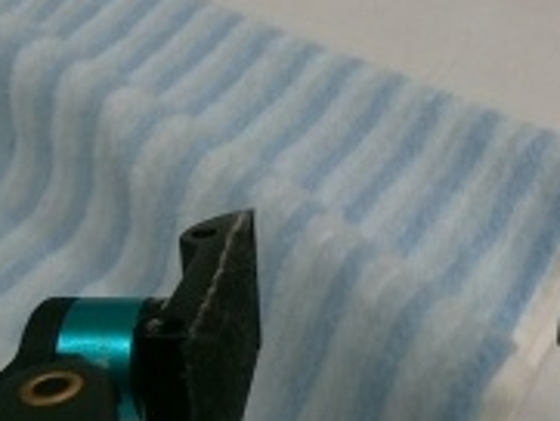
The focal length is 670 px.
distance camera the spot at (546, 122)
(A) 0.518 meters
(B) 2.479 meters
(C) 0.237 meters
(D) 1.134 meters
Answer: C
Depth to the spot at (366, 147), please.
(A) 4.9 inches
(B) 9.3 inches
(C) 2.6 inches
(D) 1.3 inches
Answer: B
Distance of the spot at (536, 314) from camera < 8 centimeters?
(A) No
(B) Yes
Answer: A
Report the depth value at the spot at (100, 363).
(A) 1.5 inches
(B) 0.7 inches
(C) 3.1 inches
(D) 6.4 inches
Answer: C
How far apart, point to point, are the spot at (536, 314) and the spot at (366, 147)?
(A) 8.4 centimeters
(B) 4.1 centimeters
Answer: A
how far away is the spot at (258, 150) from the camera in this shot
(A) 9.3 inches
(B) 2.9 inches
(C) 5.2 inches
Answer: A
